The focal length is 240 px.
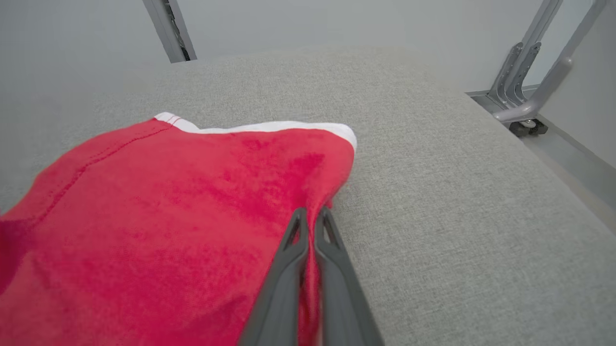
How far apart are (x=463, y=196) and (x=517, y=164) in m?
0.062

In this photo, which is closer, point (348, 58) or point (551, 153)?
point (348, 58)

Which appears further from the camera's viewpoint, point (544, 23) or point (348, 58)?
point (544, 23)

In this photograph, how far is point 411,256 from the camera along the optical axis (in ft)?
0.440

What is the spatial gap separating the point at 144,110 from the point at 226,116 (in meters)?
0.083

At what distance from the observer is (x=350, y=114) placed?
0.228 meters

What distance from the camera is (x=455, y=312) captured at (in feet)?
0.373

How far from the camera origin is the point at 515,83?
80.8 cm

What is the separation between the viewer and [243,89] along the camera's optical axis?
262 mm

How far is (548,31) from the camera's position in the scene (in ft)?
2.198

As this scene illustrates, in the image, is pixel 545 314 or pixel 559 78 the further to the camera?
pixel 559 78

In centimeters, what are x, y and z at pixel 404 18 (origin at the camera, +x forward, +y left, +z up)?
(61.3, -25.9, 40.3)

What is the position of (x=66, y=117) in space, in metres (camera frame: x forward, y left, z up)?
(0.225, 0.235, 0.054)

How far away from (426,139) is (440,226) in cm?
8.6

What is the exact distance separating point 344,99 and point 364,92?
28mm

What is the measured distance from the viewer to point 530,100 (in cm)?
75.5

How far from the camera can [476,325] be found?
10.9 centimetres
